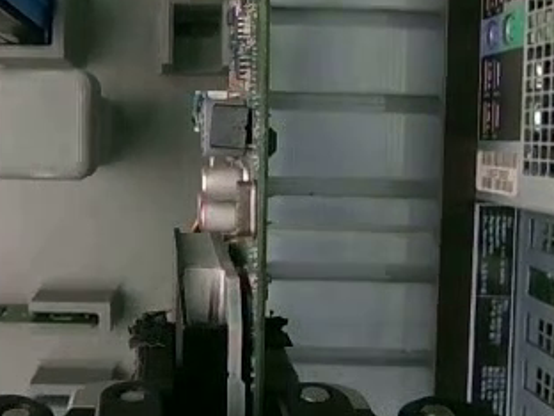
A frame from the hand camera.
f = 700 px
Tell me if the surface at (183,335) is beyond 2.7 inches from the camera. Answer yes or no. yes
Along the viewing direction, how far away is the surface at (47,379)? 12.0 inches
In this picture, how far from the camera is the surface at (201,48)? 11.6 inches
